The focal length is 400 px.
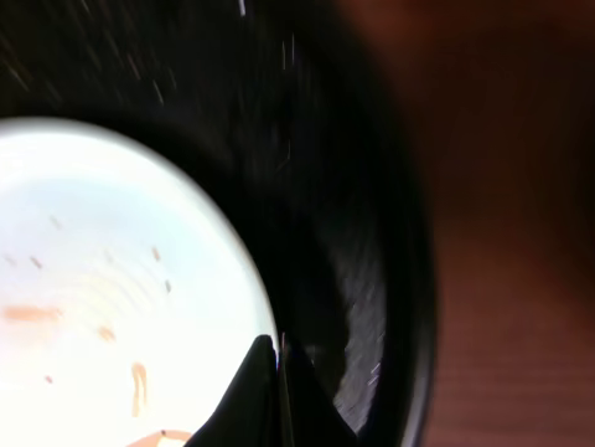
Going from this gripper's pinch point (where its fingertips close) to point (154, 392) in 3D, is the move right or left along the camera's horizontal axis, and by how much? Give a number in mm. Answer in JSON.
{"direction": "left", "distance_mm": 55}

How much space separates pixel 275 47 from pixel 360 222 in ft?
0.262

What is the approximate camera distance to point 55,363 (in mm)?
169

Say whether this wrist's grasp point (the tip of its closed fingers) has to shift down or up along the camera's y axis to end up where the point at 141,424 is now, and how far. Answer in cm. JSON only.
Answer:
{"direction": "down", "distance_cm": 5.2}

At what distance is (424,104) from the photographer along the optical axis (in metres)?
0.170

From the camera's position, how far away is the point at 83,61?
167mm

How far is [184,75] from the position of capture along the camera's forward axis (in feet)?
0.546

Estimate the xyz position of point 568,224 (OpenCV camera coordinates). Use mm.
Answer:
(110, 0, 169)

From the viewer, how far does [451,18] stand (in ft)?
0.553

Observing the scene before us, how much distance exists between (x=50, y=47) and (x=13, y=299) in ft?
0.368

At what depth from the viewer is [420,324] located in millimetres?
168

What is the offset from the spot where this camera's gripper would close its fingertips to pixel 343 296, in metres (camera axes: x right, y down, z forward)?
(0.025, -0.005, 0.072)

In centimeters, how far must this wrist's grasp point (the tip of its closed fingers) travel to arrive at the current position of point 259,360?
1.9

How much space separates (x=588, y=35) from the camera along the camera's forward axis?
168 mm

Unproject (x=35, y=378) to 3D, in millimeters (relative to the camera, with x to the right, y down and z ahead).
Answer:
(-116, 68, 170)

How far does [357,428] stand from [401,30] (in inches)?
6.51

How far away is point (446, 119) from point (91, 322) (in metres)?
0.174

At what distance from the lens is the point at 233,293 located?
168 mm

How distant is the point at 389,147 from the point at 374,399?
10.3cm

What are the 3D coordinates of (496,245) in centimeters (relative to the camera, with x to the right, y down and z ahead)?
(8.1, 0.9, 17.0)

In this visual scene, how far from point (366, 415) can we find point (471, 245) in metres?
0.082

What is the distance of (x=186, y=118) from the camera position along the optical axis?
0.549ft
